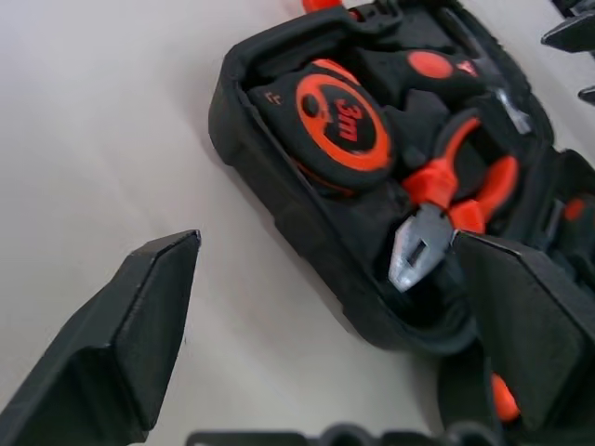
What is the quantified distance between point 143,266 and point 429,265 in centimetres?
11.2

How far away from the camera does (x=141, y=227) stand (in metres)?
0.126

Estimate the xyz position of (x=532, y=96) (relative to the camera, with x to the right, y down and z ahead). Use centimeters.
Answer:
(17.4, -9.5, 26.8)

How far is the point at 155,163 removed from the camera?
13.7 centimetres

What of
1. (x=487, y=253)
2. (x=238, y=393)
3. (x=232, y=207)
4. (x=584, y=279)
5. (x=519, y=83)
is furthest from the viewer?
(x=519, y=83)

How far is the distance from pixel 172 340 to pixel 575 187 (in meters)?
0.273

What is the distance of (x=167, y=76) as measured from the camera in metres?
0.153

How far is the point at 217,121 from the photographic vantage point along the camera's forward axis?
14.2 centimetres

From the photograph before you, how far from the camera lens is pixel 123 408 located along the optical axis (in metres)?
0.064

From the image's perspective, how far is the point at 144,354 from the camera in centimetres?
6.7

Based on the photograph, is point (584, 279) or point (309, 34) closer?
point (309, 34)

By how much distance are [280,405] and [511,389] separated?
0.252ft

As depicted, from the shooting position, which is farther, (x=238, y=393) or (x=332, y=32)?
(x=332, y=32)

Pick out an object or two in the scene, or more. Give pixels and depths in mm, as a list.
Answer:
- tape measure (342,122): 154 mm

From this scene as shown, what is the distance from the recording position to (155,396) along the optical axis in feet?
0.234

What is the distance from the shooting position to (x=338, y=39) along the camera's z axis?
183 millimetres

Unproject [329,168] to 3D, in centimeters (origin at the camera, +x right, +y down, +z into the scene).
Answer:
(1.2, -2.1, 14.1)

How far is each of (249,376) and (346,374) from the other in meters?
0.040
